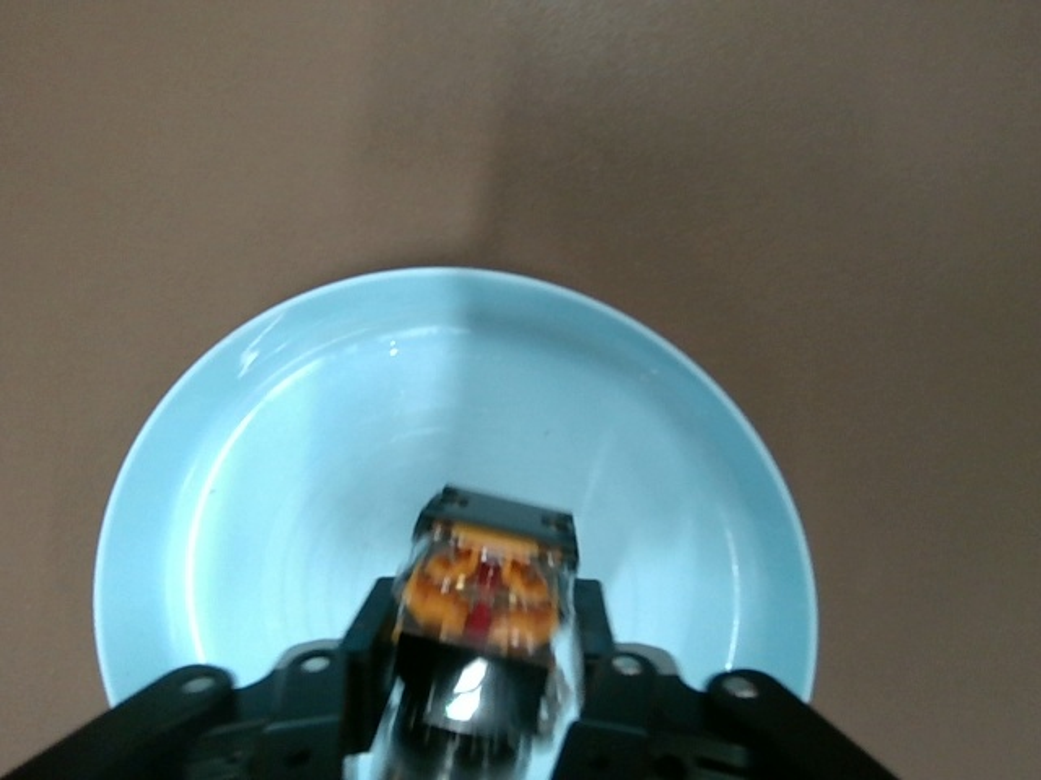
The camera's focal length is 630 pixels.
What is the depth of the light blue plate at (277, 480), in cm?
16.2
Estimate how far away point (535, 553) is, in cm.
12.9
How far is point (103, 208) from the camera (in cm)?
17.4
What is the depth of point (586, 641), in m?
0.13
